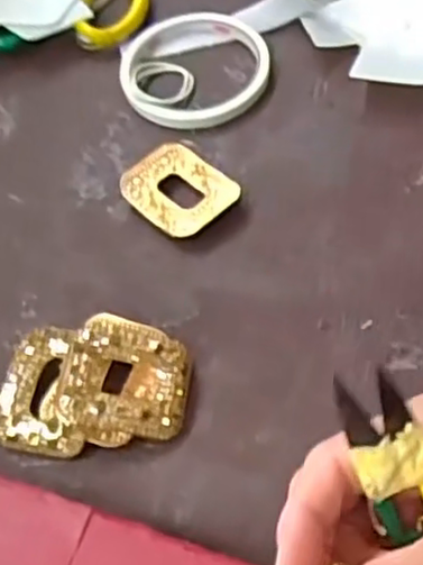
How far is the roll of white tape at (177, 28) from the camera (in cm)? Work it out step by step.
Endpoints: (118, 70), (270, 70)
Actual span: about 9.4 cm
Span in pixels = 270 - 118 = 152 px
Focal length: about 770 px
Distance from the camera = focal length * actual span / span in pixels = 770 * 9.4 / 152 = 47.6 cm
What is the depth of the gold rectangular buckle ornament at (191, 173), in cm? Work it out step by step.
Endpoints: (137, 162), (214, 220)
Actual span: about 5.3 cm
Span in pixels = sqrt((214 - 137)^2 + (220 - 162)^2) = 96 px
Distance from the camera = focal length * actual span / span in pixels = 770 * 5.3 / 96 = 42.5 cm
